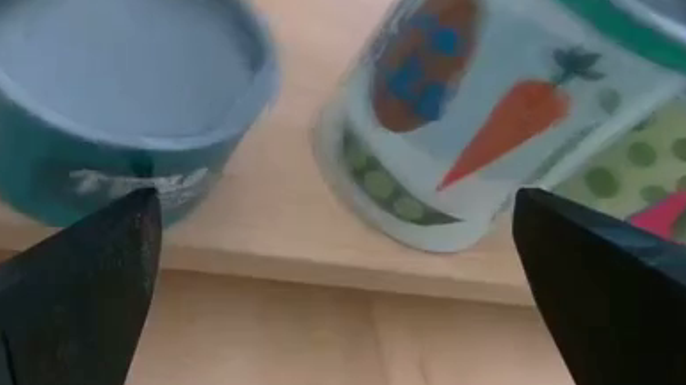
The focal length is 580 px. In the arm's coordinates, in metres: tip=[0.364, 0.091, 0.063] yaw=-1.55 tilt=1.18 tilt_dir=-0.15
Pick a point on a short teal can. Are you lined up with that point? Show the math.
Short teal can: pixel (111, 142)
Where the gripper would land if lowered vertically: (225, 354)
Offset right in the picture ~ -0.045 m
Offset up in the picture ~ 0.001 m
Picture right, in the arm's axes = (cos(yaw), sin(yaw)) = (cos(-1.55), sin(-1.55)) = (0.021, -1.000)
Picture up, in the arm's axes = (-sin(yaw), cos(yaw)) = (1.000, 0.021)
Move = offset right * picture right + offset up * picture up = -0.045 * (0.021, -1.000) + 0.001 * (1.000, 0.021) = (0.000, 0.045) m
Goal = tip + move = (0.364, 0.091) + (0.000, 0.045) = (0.364, 0.136) m
Distance to move = sqrt(0.000**2 + 0.045**2) = 0.045 m
Lined up (within 0.02 m)? 0.045 >= 0.02, so no
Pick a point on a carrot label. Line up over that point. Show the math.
Carrot label: pixel (512, 125)
Where the gripper would land if lowered vertically: (225, 354)
Offset right in the picture ~ 0.031 m
Offset up in the picture ~ 0.019 m
Picture right, in the arm's axes = (cos(yaw), sin(yaw)) = (cos(-1.55), sin(-1.55)) = (0.021, -1.000)
Picture up, in the arm's axes = (-sin(yaw), cos(yaw)) = (1.000, 0.021)
Move = offset right * picture right + offset up * picture up = 0.031 * (0.021, -1.000) + 0.019 * (1.000, 0.021) = (0.020, -0.031) m
Goal = tip + move = (0.364, 0.091) + (0.020, -0.031) = (0.384, 0.060) m
Distance to move = sqrt(0.020**2 + (-0.031)**2) = 0.037 m
Lined up already (within 0.02 m)? 0.037 >= 0.02, so no
